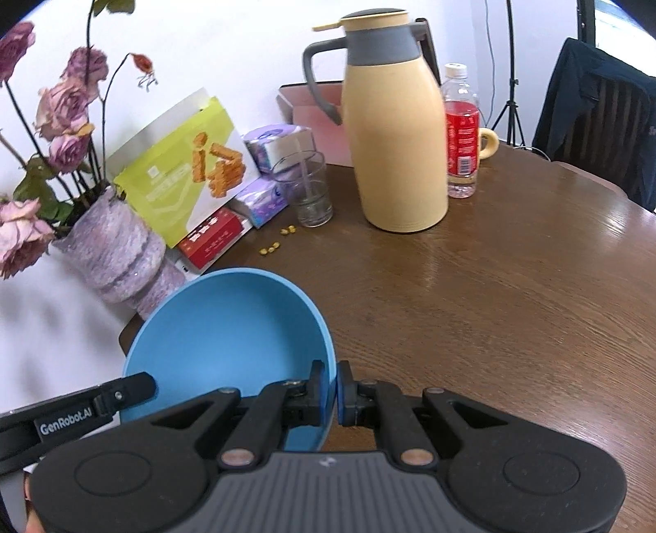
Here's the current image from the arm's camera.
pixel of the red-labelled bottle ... (461, 135)
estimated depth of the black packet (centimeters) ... not in frame
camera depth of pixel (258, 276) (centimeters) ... 17
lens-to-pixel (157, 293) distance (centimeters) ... 42
